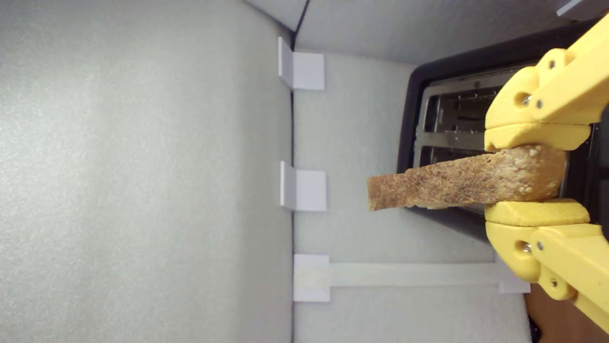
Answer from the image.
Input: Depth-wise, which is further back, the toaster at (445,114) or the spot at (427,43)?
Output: spot at (427,43)
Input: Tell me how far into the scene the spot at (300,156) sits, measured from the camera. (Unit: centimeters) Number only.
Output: 62.2
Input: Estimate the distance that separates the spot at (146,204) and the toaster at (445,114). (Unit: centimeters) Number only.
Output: 42.7
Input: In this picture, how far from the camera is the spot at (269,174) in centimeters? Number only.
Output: 53.1
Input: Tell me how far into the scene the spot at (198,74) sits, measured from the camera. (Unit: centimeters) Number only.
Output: 46.2
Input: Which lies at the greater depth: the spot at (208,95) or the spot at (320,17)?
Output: spot at (320,17)
